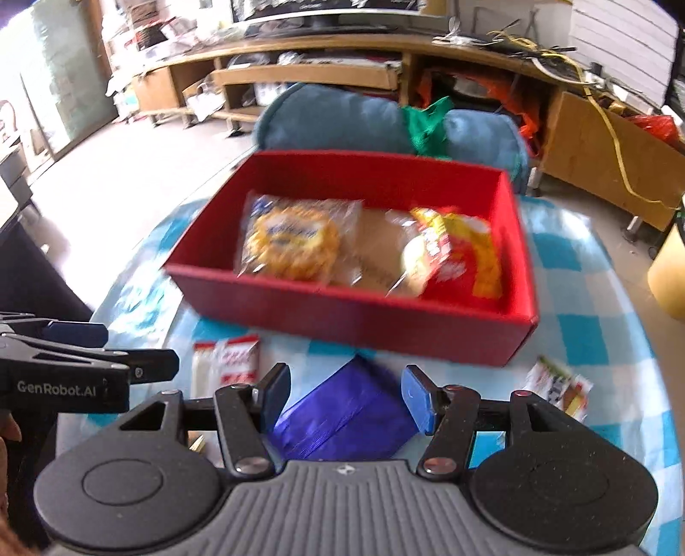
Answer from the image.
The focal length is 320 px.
<question>closer to camera: the small printed packet seen at [557, 385] or the white-and-red packet seen at [227, 359]? Return JSON.</question>
<answer>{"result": "small printed packet"}</answer>
<question>From the camera's viewpoint, is the point at [442, 361] closer in than the point at [346, 164]? Return JSON.</question>
<answer>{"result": true}</answer>
<question>Guess how far the purple packet seen at [343, 424] is from the lens. I need it in centimetres. Return JSON.</question>
<answer>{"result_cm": 20.5}</answer>
<question>The point at [384, 547] — depth (centimetres)? Return JSON.</question>
<answer>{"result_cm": 3.7}</answer>
